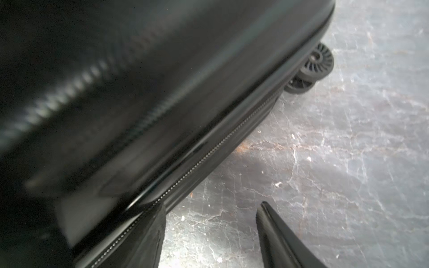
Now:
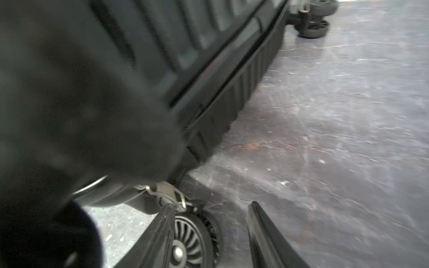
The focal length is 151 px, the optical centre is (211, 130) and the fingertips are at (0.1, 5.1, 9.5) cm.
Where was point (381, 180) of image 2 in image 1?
[357, 171]
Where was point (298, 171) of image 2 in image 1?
[289, 171]
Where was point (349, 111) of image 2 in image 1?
[329, 105]
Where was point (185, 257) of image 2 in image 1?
out of view
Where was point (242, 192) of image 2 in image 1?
[239, 199]
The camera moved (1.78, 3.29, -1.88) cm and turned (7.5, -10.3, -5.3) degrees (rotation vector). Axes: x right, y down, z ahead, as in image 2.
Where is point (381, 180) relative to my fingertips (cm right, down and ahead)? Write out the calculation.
Same point in image 1: (357, 171)
Lens distortion: small
With the camera's turn undone = (357, 171) rotated by (-7.5, 10.3, 5.3) degrees = (427, 225)
Parallax in x = 427 - 381 = 46 px
Pixels from centre = 427 - 211 = 216 px
Depth = (focal length · move right - pixels from centre · move ahead) / parallax = (151 · 1.78 - 216 · (-1.88)) / 46 = (268.78 - (-406.08)) / 46 = 674.86 / 46 = 14.7 cm
Right of the camera ≈ 16.6 cm
Down from the camera ≈ 4.5 cm
From the fingertips = (right, down, depth) - fingertips = (16.6, 4.5, 14.7) - (0.1, 5.1, 9.5) = (16.5, -0.6, 5.2) cm
Would the fingertips close on that exact spot? no
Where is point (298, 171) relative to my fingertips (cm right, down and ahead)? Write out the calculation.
Same point in image 1: (289, 171)
Lens distortion: small
With the camera's turn undone = (289, 171) rotated by (-7.5, 10.3, 5.3) degrees = (327, 210)
Parallax in y = 210 - 171 = 39 px
Pixels from centre = 210 - 130 = 80 px
Depth = (focal length · move down - pixels from centre · move ahead) / parallax = (151 · 3.29 - 80 · (-1.88)) / 39 = (496.79 - (-150.4)) / 39 = 647.19 / 39 = 16.6 cm
Right of the camera ≈ 9.6 cm
Down from the camera ≈ 4.2 cm
From the fingertips = (right, down, depth) - fingertips = (9.6, 4.2, 16.6) - (0.1, 5.1, 9.5) = (9.5, -0.9, 7.1) cm
Would the fingertips close on that exact spot? no
